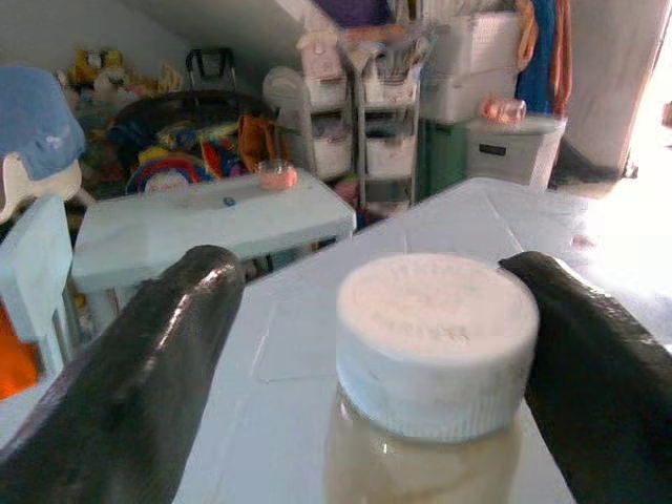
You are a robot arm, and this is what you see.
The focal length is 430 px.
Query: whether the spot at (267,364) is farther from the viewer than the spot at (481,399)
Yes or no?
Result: yes
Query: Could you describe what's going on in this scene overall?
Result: Two dark gripper fingers are positioned on either side of a bottle with a white lid, above a pale surface. Behind it are a small light-coloured table, a child-sized chair, and a cluttered area with stuffed toys and storage bins under a sloping ceiling.
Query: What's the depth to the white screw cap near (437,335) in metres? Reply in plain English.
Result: It's 0.072 m away.
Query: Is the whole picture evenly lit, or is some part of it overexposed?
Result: It's unevenly lit, with the right side washed out by bright light.
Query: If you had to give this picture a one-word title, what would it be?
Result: Playroom
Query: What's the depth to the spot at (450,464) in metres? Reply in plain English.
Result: About 0.079 m.
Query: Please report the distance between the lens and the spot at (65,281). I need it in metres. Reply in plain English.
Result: Maybe 0.942 m.
